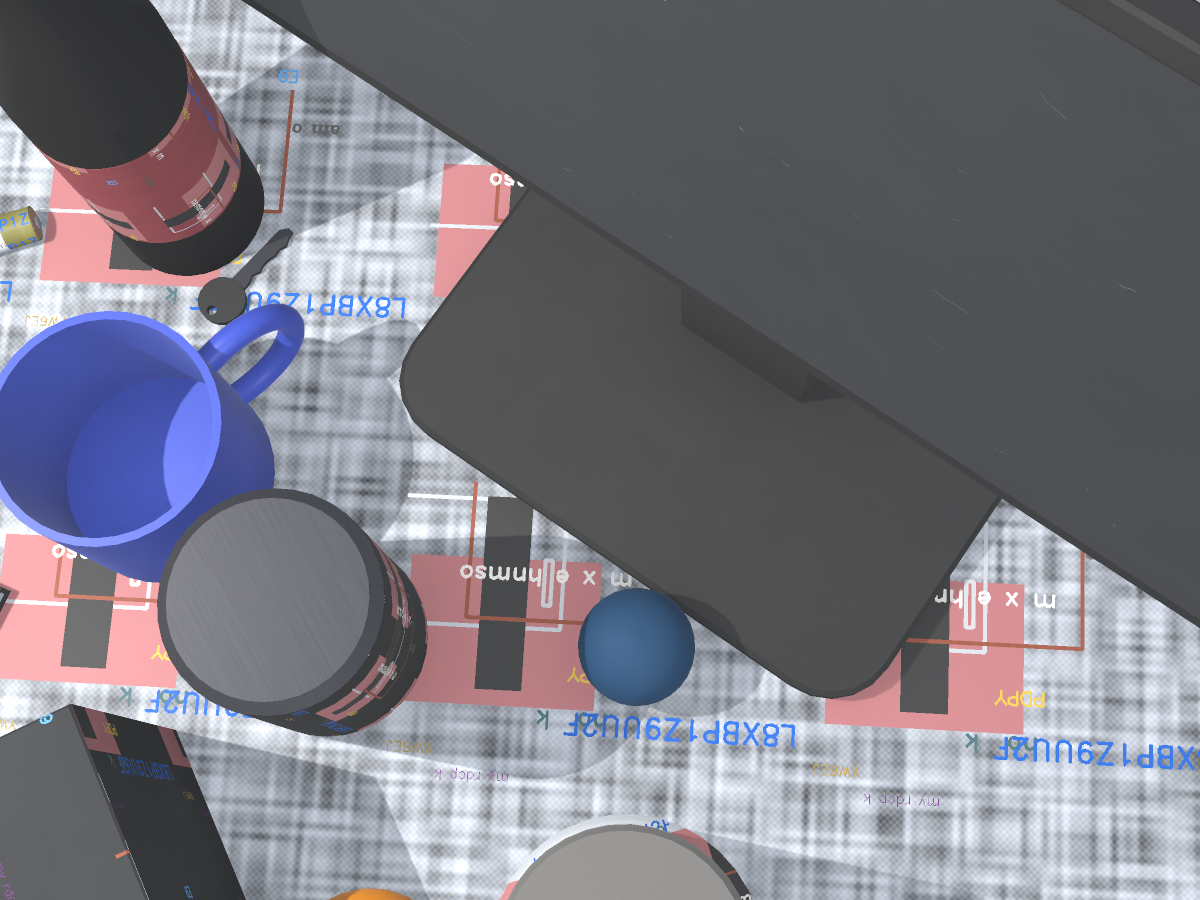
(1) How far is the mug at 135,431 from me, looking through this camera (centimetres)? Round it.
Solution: Roughly 70 cm.
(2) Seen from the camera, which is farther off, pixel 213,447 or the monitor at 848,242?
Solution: Pixel 213,447.
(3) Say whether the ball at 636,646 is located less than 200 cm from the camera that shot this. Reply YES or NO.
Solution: YES.
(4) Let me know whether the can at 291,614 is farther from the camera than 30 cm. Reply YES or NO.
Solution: YES.
